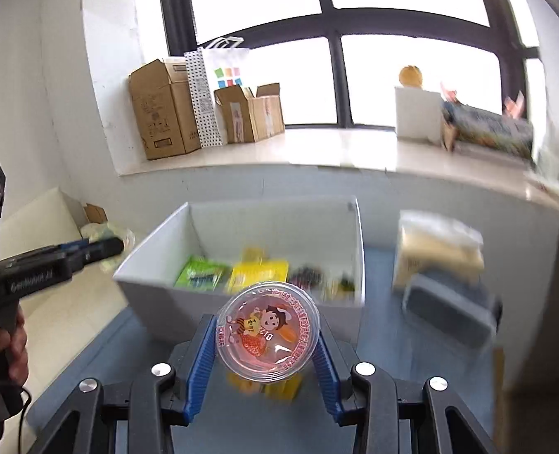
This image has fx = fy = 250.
Operator: Which object has the greater depth, the spot at pixel [297, 321] or the spot at pixel [426, 178]?
Robot: the spot at pixel [426, 178]
Operator: From this vantage point, how far off is the spot at pixel [341, 166]? Roughly is fine.
Robot: about 20 inches
Operator: Need depth of the spot at pixel [204, 199] from the camera. Roughly is fine.
Robot: about 27 inches
Operator: At what distance from the camera does the spot at pixel [410, 324] appear? Roughly is fine.
Robot: about 12 inches
Operator: For this image, determine the depth of the spot at pixel [169, 47]. Roughly is fine.
Robot: about 38 inches
Operator: From where this photo was taken, how far away is the spot at pixel [275, 440]? Roughly is fine.
Robot: about 7 inches
Operator: How far is the spot at pixel [341, 166] from the spot at pixel [410, 324]? Roughly is fine.
Robot: about 13 inches
